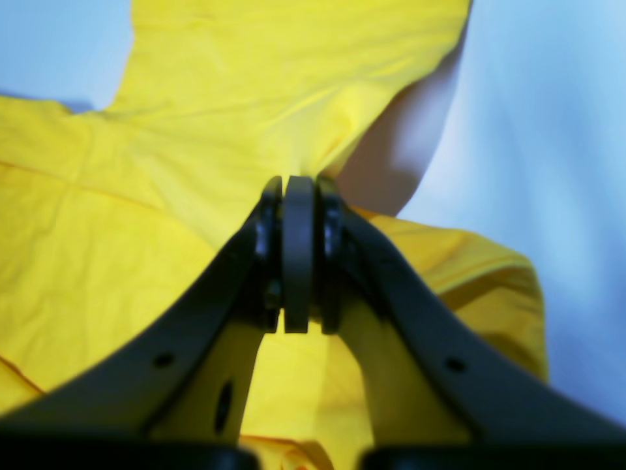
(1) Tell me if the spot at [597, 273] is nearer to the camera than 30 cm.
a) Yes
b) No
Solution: a
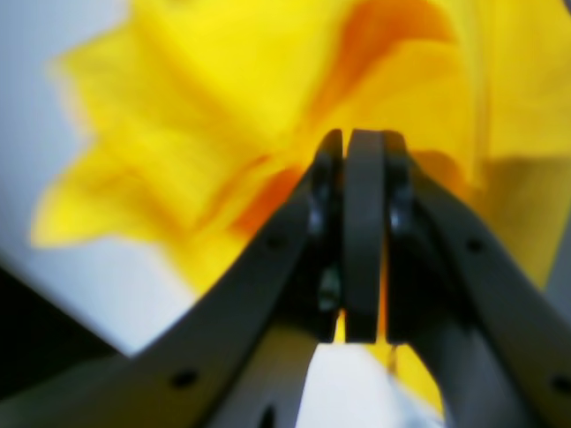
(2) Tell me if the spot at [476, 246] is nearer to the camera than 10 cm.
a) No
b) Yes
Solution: b
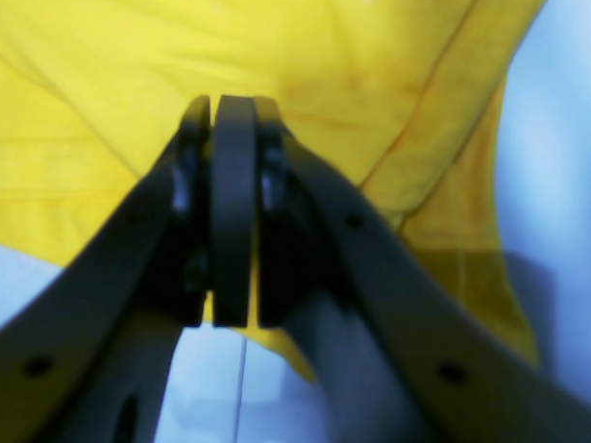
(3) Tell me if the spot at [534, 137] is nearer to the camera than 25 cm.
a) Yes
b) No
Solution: a
